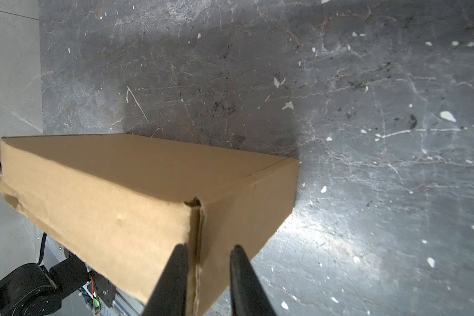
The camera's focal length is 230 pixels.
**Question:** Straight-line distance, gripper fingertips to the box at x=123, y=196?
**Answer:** 0.047 m.

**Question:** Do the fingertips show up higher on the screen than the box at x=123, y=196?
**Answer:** No.

